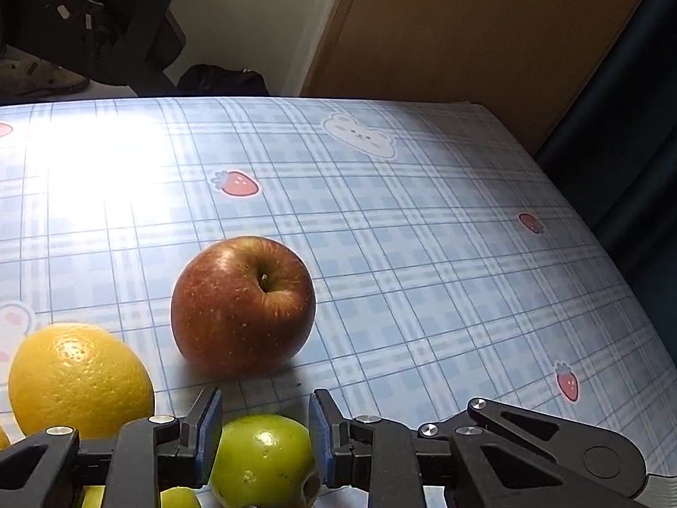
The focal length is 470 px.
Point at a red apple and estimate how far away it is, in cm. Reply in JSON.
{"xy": [242, 306], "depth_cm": 17.8}
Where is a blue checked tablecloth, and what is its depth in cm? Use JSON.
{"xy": [397, 216], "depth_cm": 32.1}
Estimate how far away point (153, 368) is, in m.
0.211
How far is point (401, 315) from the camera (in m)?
0.270
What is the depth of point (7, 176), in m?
0.252
